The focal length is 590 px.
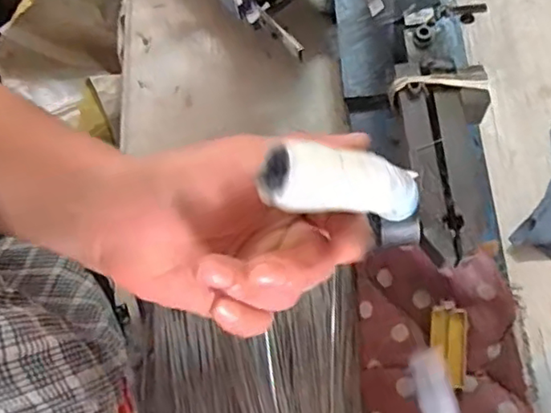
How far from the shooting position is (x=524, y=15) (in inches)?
19.86

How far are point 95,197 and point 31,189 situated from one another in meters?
0.048

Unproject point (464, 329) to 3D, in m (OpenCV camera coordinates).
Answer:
(0.125, 0.081, 0.377)

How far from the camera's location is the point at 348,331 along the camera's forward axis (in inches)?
16.17

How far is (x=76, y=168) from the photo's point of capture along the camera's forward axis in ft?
0.899

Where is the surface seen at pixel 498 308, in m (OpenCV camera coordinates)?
(0.147, 0.067, 0.376)

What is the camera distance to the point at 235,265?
0.239 meters

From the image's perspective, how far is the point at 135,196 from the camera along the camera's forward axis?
245 millimetres

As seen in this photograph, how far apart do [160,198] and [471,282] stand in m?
0.231

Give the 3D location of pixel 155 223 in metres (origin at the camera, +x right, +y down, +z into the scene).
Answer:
(-0.048, 0.007, 0.246)

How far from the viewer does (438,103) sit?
0.321 metres

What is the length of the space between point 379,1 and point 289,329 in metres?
0.234

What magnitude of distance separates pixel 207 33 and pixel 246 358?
11.77 inches

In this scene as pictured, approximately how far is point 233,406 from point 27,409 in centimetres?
18.7

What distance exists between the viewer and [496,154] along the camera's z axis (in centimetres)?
47.3

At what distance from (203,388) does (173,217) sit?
0.229 metres

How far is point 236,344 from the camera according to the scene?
433 mm

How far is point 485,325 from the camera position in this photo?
37.8 centimetres
